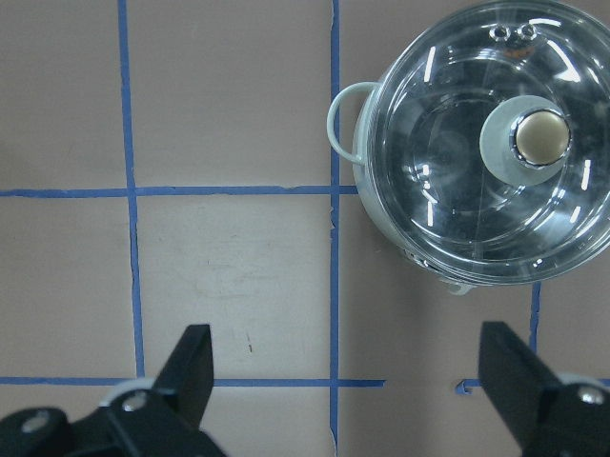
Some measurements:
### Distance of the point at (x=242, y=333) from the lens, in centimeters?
Approximately 53.9 cm.

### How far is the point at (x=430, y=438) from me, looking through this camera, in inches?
Approximately 21.6 in.

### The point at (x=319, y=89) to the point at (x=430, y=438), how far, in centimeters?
Approximately 44.1 cm.

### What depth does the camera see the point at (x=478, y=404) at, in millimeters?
Approximately 542 mm.

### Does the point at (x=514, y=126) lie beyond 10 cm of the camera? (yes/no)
Yes.

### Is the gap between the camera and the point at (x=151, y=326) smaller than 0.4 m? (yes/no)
No.

